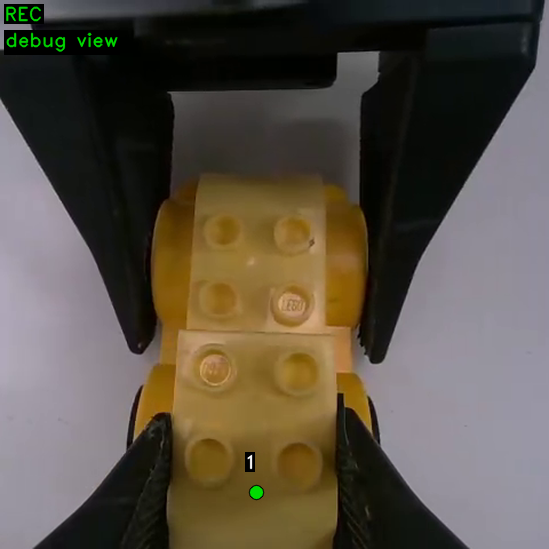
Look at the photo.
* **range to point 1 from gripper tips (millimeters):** 31
